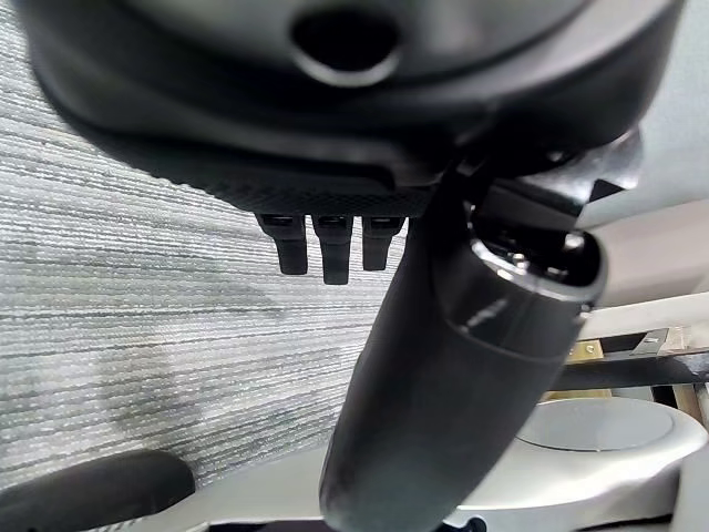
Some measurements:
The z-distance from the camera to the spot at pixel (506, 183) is 2.2 inches.
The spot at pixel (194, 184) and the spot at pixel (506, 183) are 2.2 inches apart.
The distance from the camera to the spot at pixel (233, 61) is 1.6 inches.
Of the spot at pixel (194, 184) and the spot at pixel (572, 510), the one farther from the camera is the spot at pixel (572, 510).
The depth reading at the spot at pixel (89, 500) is 6.5 inches.
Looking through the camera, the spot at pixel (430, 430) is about 2.4 inches away.
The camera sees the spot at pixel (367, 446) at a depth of 2.7 inches.
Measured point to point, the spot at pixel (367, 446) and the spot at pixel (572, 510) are 3.6 inches apart.
